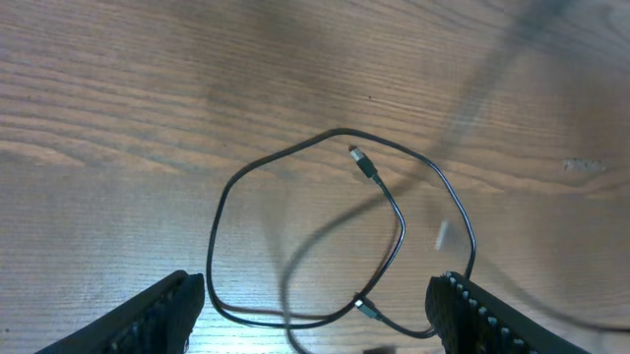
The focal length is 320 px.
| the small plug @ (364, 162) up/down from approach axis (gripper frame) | down 63 mm |
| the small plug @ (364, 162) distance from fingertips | 253 mm |
